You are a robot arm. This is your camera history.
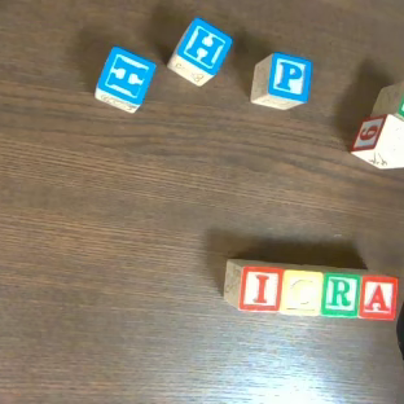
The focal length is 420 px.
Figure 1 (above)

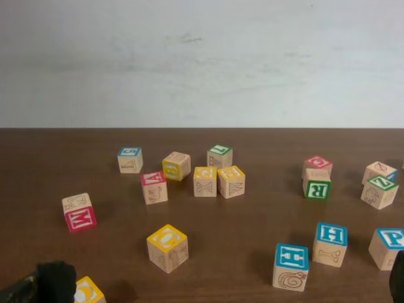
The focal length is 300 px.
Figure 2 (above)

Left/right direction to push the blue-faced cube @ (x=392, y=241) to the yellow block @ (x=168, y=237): left.
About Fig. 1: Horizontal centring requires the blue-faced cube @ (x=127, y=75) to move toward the right.
